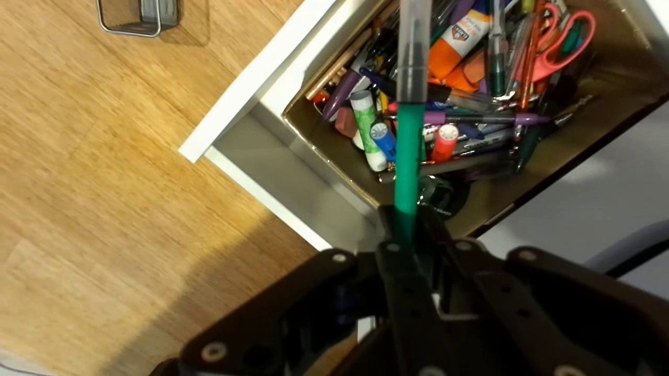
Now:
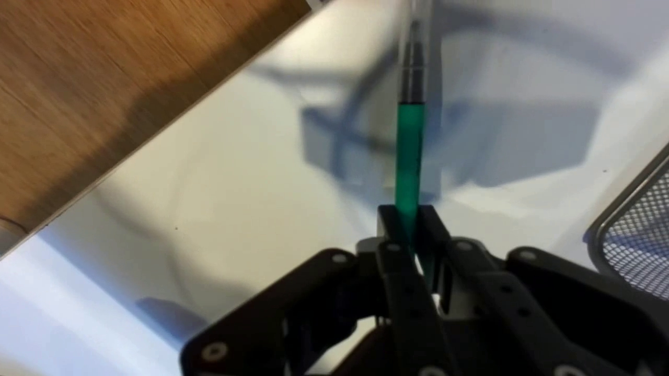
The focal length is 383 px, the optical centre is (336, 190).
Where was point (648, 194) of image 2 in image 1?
out of view
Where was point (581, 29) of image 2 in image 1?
out of view
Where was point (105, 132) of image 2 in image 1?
[168, 298]
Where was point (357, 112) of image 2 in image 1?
out of view
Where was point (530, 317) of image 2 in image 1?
on the gripper
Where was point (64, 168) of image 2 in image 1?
[133, 332]
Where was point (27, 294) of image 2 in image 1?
out of view
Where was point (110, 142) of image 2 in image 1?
[173, 306]
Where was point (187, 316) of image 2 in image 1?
out of view
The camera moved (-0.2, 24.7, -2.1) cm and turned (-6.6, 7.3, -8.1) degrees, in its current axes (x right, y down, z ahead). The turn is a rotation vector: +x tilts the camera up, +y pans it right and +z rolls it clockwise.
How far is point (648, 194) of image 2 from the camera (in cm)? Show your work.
Same point in image 1: out of view, so can't triangulate
Depth ≈ 18.8 cm
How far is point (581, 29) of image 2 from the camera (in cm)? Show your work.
Same point in image 1: out of view, so can't triangulate
Depth ≈ 15.5 cm
